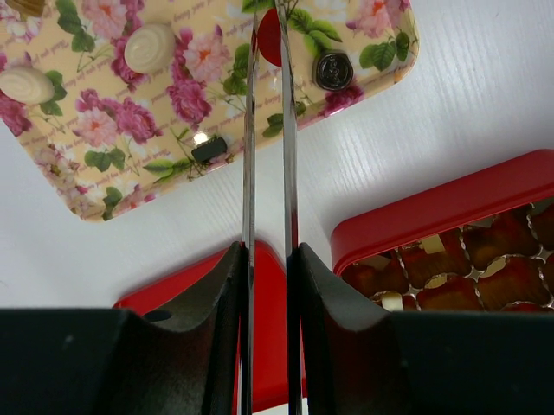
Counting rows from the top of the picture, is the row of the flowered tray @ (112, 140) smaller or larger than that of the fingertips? Smaller
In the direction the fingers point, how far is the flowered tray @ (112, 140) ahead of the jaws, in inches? 5.3 inches
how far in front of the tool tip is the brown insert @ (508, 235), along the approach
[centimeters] 5.6 centimeters
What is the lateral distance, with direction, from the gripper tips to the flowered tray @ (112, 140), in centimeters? Left 12.7 centimeters
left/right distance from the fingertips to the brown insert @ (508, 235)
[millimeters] Right 168 millimeters
